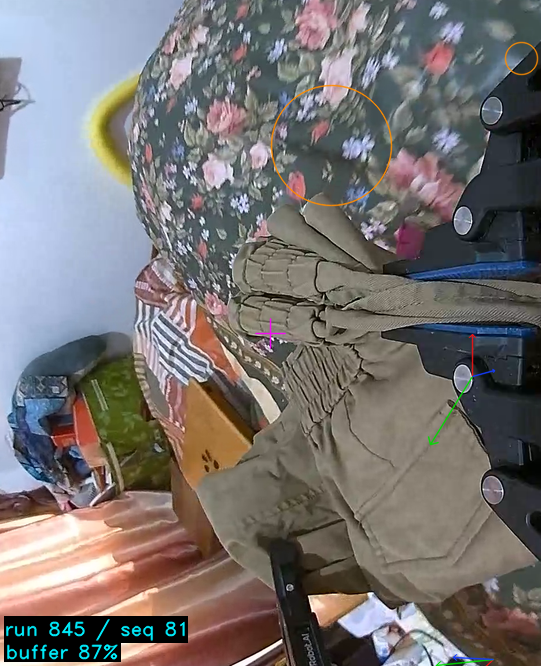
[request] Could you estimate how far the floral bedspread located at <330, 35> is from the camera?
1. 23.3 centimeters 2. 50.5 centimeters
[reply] 1.
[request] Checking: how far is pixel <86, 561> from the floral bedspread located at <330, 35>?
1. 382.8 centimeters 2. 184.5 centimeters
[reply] 2.
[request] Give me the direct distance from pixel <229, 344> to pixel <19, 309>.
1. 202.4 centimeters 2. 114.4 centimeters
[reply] 2.
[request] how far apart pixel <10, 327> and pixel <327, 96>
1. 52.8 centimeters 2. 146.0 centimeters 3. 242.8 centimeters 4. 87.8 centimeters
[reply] 2.
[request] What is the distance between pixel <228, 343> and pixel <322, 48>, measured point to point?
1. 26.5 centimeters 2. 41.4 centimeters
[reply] 2.
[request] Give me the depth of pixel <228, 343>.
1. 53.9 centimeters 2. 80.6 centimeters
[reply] 1.
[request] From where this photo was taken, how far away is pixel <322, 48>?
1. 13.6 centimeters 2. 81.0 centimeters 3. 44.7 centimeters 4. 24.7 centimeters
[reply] 4.
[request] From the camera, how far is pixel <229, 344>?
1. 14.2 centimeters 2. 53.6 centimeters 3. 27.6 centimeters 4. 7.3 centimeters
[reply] 2.
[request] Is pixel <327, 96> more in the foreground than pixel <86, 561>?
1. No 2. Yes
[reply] 2.
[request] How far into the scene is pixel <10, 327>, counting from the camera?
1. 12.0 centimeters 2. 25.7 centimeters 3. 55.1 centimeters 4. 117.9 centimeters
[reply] 4.
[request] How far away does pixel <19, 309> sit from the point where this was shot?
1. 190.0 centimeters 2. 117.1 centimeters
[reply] 2.
